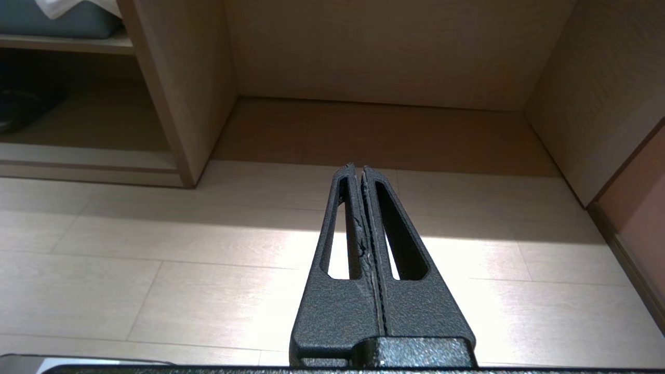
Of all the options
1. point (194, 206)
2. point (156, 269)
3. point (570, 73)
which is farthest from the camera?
point (570, 73)

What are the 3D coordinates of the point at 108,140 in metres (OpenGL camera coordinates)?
(-0.712, 0.145, -1.045)

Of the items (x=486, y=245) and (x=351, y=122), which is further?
(x=351, y=122)

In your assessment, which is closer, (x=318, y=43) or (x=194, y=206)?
(x=194, y=206)

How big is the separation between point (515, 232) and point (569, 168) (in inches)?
13.42

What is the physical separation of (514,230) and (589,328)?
286mm

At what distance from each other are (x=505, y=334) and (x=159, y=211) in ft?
3.091

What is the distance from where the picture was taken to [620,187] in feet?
2.937

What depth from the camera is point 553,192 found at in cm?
106.1

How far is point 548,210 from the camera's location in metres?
1.007

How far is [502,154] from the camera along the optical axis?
1183 millimetres

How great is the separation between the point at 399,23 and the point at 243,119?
0.661 m

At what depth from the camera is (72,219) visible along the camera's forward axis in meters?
0.918

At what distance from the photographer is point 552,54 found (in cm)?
120.0

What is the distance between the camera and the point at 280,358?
2.142 feet

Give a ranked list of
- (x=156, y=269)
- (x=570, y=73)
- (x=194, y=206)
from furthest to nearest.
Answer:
(x=570, y=73)
(x=194, y=206)
(x=156, y=269)

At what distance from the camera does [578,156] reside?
1040mm

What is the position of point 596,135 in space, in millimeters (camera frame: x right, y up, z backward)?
(766, 150, -973)

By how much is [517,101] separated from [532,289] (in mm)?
829

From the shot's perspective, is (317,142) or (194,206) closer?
(194,206)

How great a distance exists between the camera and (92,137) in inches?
41.55

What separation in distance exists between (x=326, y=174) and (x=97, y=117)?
807mm

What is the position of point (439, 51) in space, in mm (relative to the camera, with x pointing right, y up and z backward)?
(384, 493, -1222)
